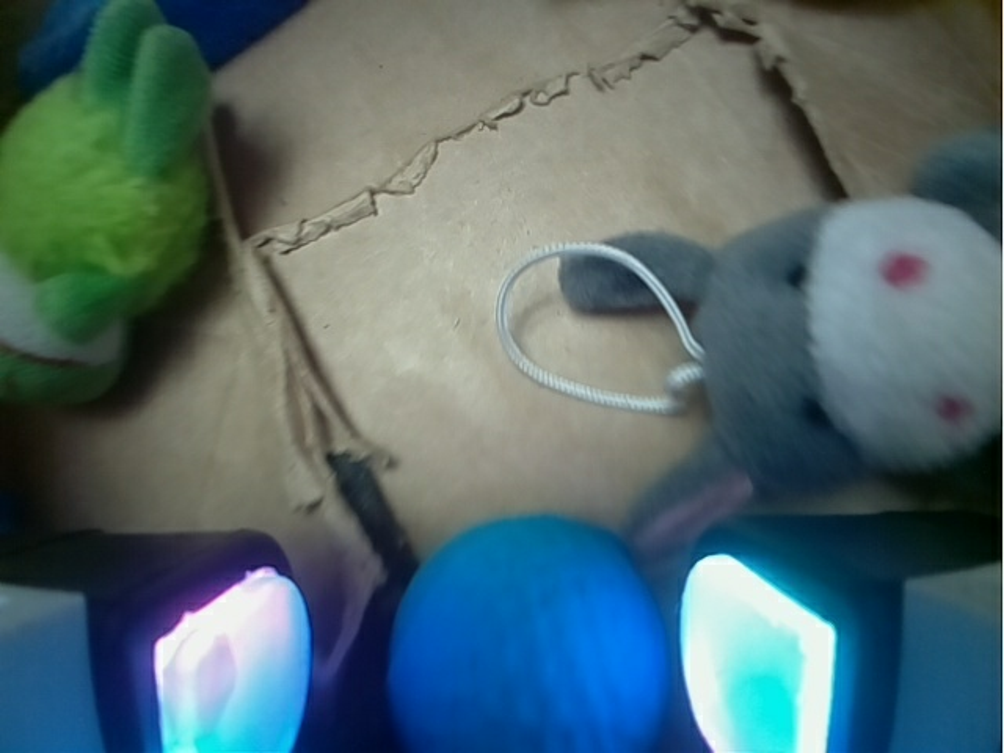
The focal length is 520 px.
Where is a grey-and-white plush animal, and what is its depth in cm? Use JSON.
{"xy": [854, 353], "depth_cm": 5.5}
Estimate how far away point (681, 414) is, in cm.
9.3
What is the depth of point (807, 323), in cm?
6.0
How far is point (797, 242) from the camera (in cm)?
6.5
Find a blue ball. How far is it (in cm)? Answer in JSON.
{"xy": [527, 636], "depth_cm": 6.3}
